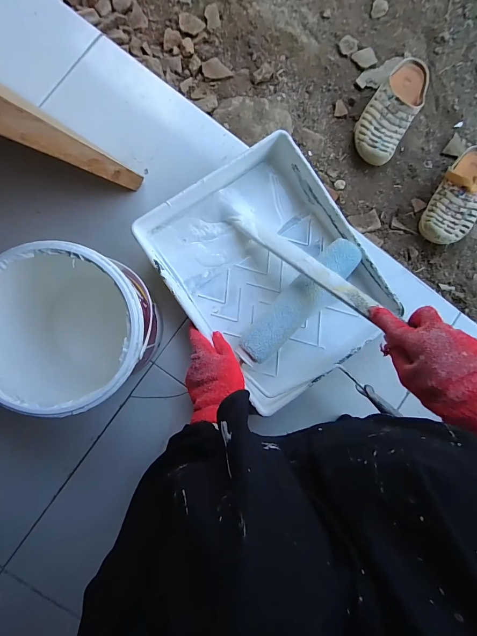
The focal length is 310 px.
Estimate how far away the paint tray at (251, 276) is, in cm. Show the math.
Edges: (204, 178), (336, 367)
Real size ≈ 37.2 cm
Apparent size = √((336 − 204)² + (367 − 178)²) = 231 px
Distance = focal length × real size ÷ apparent size = 310 × 37.2 ÷ 231 = 49.9 cm
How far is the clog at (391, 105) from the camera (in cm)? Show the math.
Edges: (421, 60), (362, 160)
Real size ≈ 24.5 cm
Apparent size = √((421 − 362)² + (160 − 60)²) = 116 px
Distance = focal length × real size ÷ apparent size = 310 × 24.5 ÷ 116 = 65.5 cm
